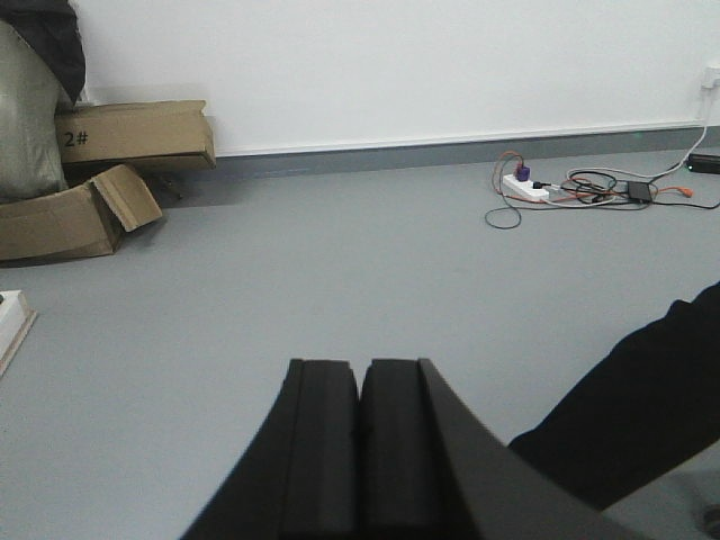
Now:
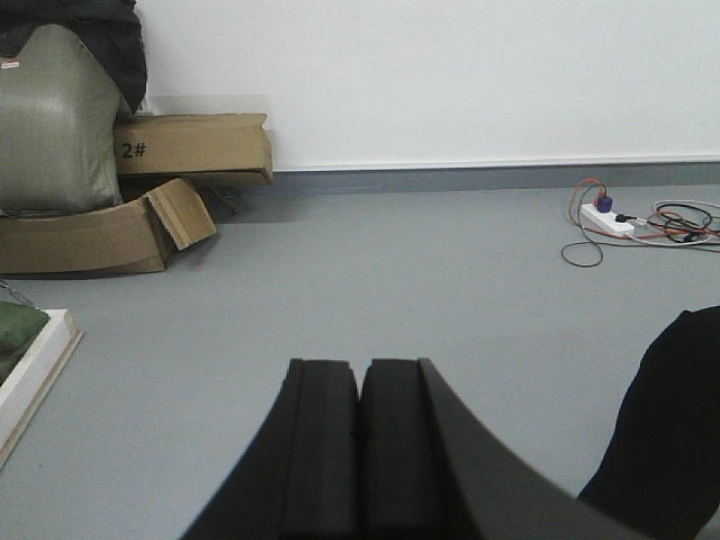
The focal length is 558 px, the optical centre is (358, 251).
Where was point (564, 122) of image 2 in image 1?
[484, 100]
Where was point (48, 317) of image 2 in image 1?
[3, 298]
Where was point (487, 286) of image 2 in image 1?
[419, 250]
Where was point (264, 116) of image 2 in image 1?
[204, 102]
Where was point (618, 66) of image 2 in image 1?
[528, 48]
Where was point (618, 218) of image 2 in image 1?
[534, 185]
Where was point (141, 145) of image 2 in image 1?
[83, 134]
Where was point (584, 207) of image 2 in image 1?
[505, 177]
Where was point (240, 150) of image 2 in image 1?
[181, 135]
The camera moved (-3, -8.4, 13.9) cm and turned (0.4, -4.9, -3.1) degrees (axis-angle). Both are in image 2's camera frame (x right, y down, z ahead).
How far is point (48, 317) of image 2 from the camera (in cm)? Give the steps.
Same point in image 1: (3, 298)
Lens distortion: small
Corrected for the turn = (3, 298) rotated by (-0.4, 4.9, 3.1) degrees = (65, 282)
Shift in y = 282 − 317 = -35 px
Pixels from centre = 282 − 251 = 31 px
Depth = (focal length × move down − pixels from centre × move ahead) ÷ shift = (558 × (-8.4) − 31 × 13.9) ÷ (-35) = (-4687.2 − 430.9) ÷ (-35) = -5118.1 ÷ (-35) = 146.2 cm
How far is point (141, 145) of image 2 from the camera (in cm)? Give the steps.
Same point in image 1: (83, 134)
Lens distortion: small
Corrected for the turn = (83, 134) rotated by (-0.4, 4.9, 3.1) degrees = (147, 129)
Shift in y = 129 − 145 = -16 px
Pixels from centre = 129 − 251 = -122 px
Depth = (focal length × move down − pixels from centre × move ahead) ÷ shift = (558 × (-8.4) − (-122) × 13.9) ÷ (-16) = (-4687.2 − (-1695.8)) ÷ (-16) = -2991.4 ÷ (-16) = 187.0 cm
